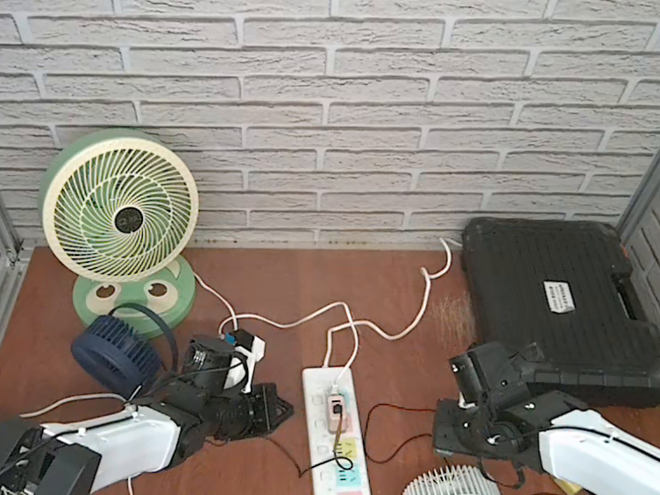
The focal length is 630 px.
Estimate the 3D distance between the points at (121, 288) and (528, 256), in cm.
72.2
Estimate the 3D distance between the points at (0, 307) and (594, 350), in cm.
102.6
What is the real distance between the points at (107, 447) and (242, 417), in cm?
28.3
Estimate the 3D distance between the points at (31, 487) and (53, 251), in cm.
47.8
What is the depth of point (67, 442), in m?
0.524
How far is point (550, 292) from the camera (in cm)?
106.7
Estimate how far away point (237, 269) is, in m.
1.207
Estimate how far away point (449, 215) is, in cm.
121.3
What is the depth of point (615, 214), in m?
1.206
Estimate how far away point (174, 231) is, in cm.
99.6
